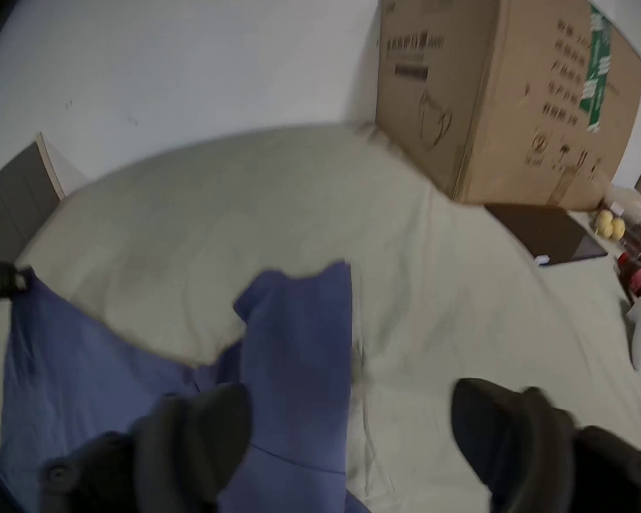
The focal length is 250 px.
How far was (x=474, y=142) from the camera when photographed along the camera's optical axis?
0.30 m

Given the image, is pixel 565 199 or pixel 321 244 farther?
pixel 565 199

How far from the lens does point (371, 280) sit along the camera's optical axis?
259mm

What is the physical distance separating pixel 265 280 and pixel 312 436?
15.0cm

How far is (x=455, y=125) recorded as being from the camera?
32.6cm

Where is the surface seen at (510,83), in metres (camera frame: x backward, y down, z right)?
(-0.222, -0.258, 0.257)

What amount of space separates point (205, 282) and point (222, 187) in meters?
0.25

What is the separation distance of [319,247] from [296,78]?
0.71 metres

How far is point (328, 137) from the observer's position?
0.64 m

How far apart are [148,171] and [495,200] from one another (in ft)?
2.96

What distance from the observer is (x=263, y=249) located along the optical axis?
1.010 ft

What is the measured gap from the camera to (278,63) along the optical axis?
656mm

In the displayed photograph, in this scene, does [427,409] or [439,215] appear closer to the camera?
[427,409]

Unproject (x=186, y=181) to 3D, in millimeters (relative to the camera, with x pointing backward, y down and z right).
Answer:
(-497, -169, -304)

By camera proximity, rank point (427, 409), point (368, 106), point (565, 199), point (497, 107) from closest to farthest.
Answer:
point (427, 409)
point (497, 107)
point (565, 199)
point (368, 106)

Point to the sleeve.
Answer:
(299, 342)

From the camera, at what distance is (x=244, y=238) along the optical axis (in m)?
0.33

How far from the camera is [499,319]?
0.21 meters
